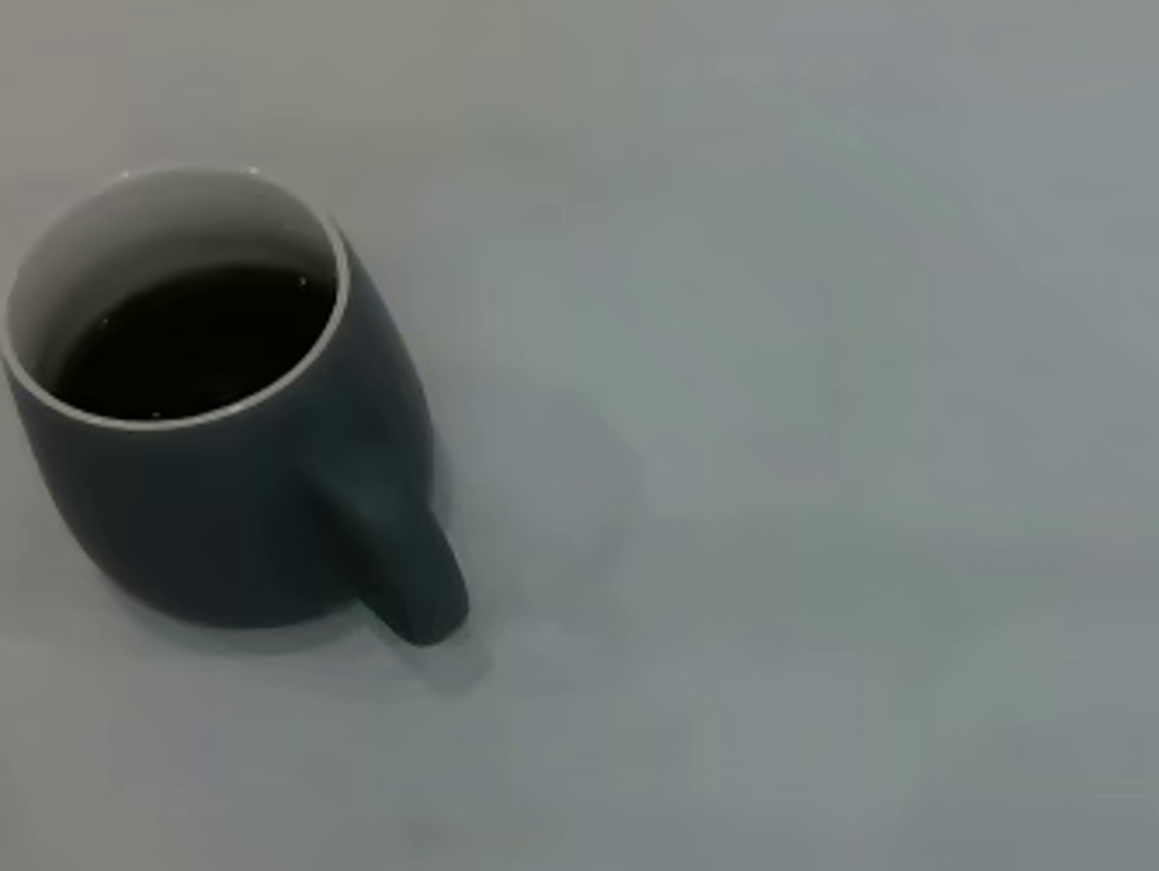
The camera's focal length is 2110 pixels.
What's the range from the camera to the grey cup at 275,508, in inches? 19.9
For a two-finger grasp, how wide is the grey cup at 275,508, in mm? 92
